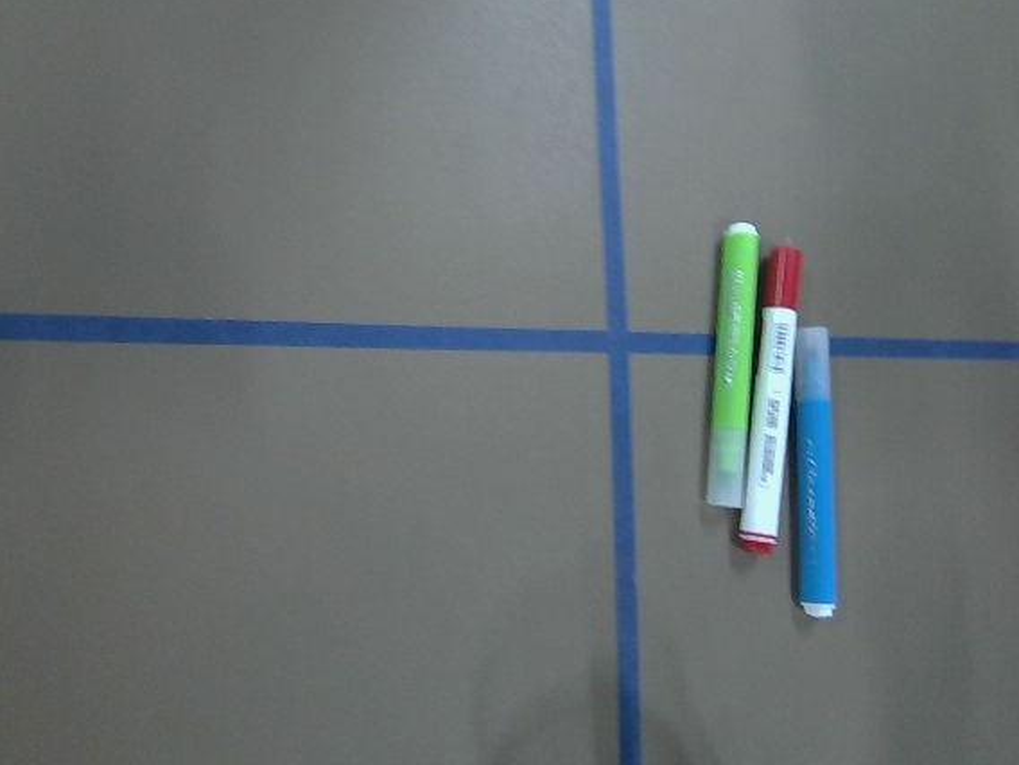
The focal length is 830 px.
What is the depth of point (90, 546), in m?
0.298
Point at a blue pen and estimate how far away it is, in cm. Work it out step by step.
Location: (811, 365)
Endpoints: (813, 327), (818, 616)
Span in the image = sqrt((818 - 813)^2 + (616 - 327)^2) = 289 px
Actual span: about 13.2 cm
Depth = focal length * actual span / span in the image = 830 * 13.2 / 289 = 37.9 cm
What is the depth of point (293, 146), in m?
0.344
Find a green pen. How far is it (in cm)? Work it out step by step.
Location: (740, 245)
Endpoints: (725, 505), (741, 223)
Span in the image = sqrt((741 - 725)^2 + (505 - 223)^2) = 282 px
Actual span: about 13.0 cm
Depth = focal length * actual span / span in the image = 830 * 13.0 / 282 = 38.3 cm
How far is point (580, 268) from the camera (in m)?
0.375
